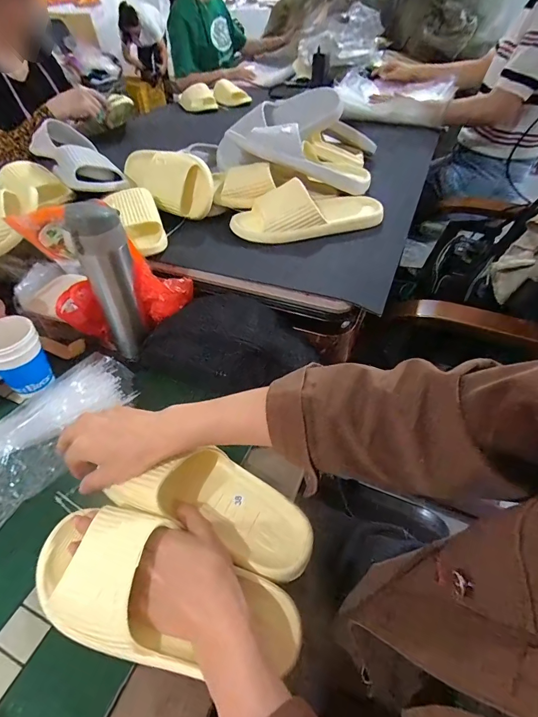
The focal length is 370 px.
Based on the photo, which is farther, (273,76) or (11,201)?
(273,76)

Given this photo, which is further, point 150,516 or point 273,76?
point 273,76

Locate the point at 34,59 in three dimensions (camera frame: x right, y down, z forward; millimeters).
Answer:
(-697, -886, 1067)

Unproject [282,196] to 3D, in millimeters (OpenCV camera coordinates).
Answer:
(21, -276, 627)

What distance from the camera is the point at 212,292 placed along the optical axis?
55.7 centimetres

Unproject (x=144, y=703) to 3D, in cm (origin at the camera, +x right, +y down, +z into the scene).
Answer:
(-10.2, 28.1, 29.6)

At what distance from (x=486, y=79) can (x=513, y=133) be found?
180 mm

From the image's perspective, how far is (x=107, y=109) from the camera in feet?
3.39

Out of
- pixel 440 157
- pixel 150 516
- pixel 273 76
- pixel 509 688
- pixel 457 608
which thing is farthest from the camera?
pixel 273 76

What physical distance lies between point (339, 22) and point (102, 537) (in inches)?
75.21

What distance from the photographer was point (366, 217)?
0.64 m

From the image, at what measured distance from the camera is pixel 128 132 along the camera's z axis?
116.1 cm

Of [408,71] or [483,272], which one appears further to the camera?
[408,71]

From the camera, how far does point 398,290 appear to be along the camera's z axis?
112.1cm

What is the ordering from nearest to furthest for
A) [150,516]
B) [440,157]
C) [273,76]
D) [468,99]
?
[150,516] → [468,99] → [440,157] → [273,76]

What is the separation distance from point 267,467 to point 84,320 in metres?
0.34

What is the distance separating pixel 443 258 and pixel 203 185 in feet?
2.35

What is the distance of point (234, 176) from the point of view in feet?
2.30

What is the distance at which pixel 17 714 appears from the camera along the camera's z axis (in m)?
0.28

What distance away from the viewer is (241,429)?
1.169ft

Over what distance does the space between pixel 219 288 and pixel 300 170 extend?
0.29m

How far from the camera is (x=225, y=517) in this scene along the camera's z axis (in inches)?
15.14

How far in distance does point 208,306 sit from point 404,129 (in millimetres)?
992
